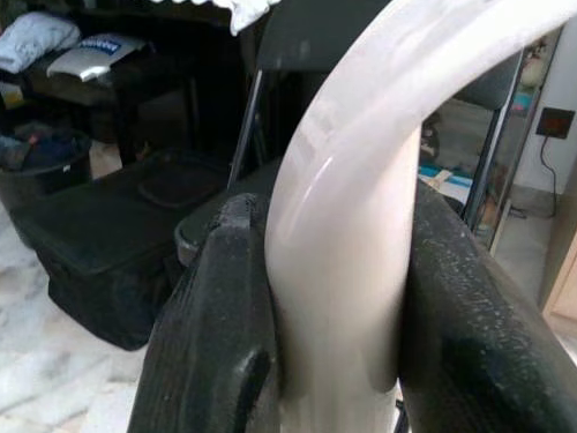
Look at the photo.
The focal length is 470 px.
depth to the point at column 38, row 415 - 0.860 meters
farther from camera (the point at column 282, row 25 vs the point at column 570, row 270) - the point at column 570, row 270
the point at column 576, row 134 distance from viewpoint - 1.292 meters
the point at column 110, row 260 distance from lens - 0.863 meters
the point at column 282, row 25 to the point at column 110, row 260 straight line - 0.522 meters
